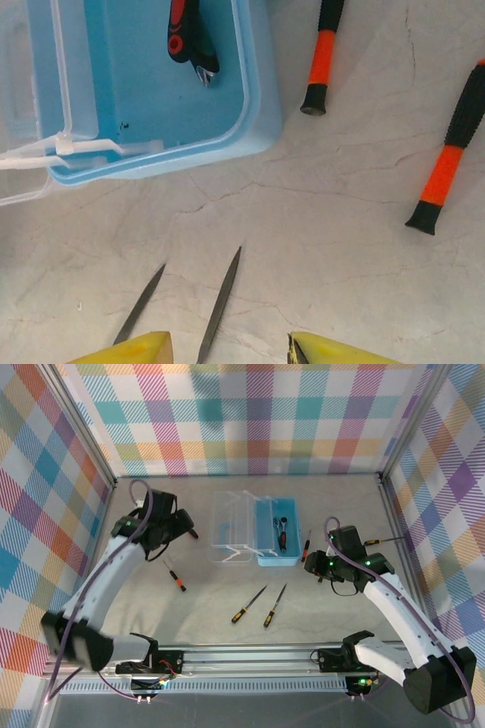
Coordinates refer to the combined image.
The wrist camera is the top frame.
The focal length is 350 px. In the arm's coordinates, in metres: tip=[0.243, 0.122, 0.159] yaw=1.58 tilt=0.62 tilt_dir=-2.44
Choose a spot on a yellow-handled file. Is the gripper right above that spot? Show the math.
Yellow-handled file: pixel (214, 314)
Going straight down, the gripper lands at: (325, 271)
Error right in the image ≈ -0.081 m
Error up in the image ≈ -0.036 m
Image right, in the arm's axes = (cos(yaw), sin(yaw)) = (cos(1.58), sin(1.58)) = (-0.009, 1.000)
Image up, in the arm's axes = (-sin(yaw), cos(yaw)) = (-1.000, -0.009)
Move = error right × image right + error up × image up = -0.081 × (-0.009, 1.000) + (-0.036) × (-1.000, -0.009) = (0.037, -0.081) m
Goal = tip + move = (0.243, 0.122) + (0.037, -0.081) = (0.280, 0.041) m
Distance to move = √(0.037² + (-0.081)²) = 0.089 m
Lined up (within 0.02 m)? 0.089 ≥ 0.02, so no
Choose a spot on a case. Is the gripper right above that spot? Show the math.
Case: pixel (156, 81)
Going straight down, the gripper lands at: (325, 271)
Error right in the image ≈ -0.126 m
Error up in the image ≈ 0.144 m
Image right, in the arm's axes = (cos(yaw), sin(yaw)) = (cos(1.58), sin(1.58)) = (-0.009, 1.000)
Image up, in the arm's axes = (-sin(yaw), cos(yaw)) = (-1.000, -0.009)
Move = error right × image right + error up × image up = -0.126 × (-0.009, 1.000) + 0.144 × (-1.000, -0.009) = (-0.143, -0.127) m
Goal = tip + move = (0.243, 0.122) + (-0.143, -0.127) = (0.100, -0.005) m
Distance to move = √((-0.143)² + (-0.127)²) = 0.191 m
Lined up (within 0.02 m)? 0.191 ≥ 0.02, so no
